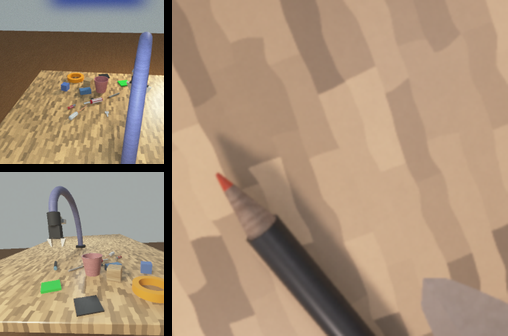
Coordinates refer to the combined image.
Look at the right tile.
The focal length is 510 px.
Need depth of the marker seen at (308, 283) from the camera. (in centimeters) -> 21.0 cm.
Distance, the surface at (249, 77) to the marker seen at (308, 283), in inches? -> I get 3.5 in.
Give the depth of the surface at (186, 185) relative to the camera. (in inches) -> I'd estimate 8.3 in.
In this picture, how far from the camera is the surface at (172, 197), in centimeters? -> Roughly 21.1 cm from the viewpoint.
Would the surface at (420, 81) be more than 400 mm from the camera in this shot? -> No.
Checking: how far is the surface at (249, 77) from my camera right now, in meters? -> Close to 0.203 m.
